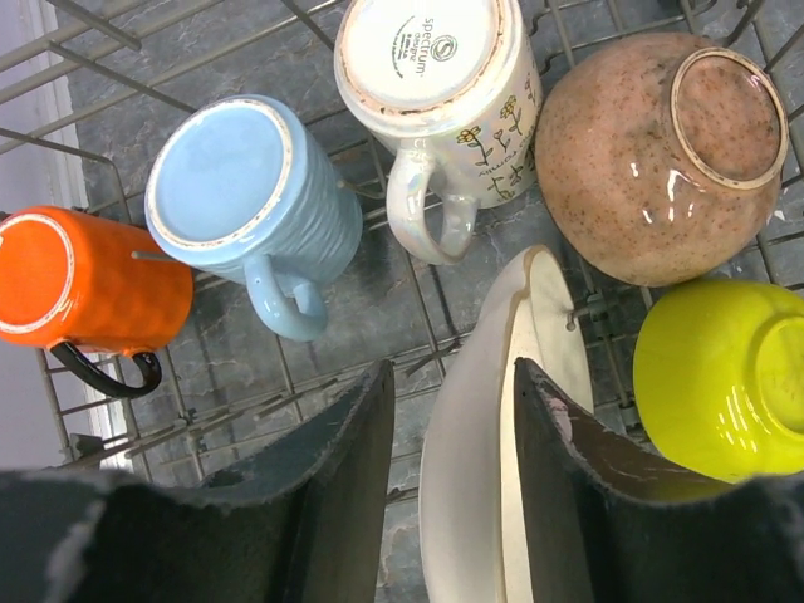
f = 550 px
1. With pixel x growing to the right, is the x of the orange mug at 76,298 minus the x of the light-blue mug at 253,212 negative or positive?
negative
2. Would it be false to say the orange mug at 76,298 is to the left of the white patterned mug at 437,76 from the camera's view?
no
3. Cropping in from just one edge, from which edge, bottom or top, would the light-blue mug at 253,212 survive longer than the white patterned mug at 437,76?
top
